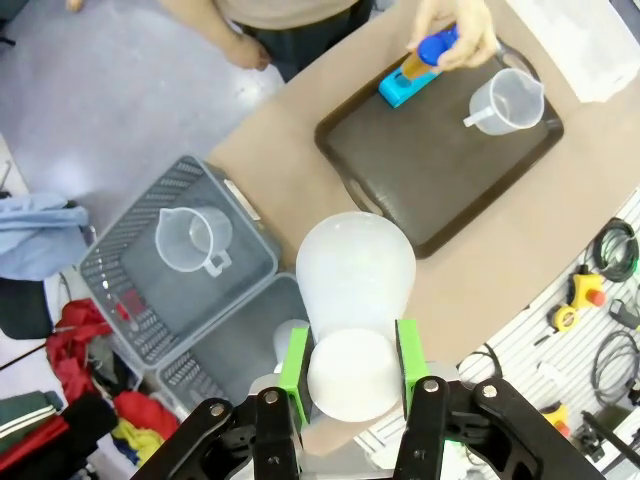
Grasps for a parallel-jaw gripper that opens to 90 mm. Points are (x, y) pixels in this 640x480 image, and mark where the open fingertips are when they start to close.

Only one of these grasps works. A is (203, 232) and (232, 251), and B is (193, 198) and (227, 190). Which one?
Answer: A

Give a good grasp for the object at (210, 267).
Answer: [[201, 245], [235, 240]]

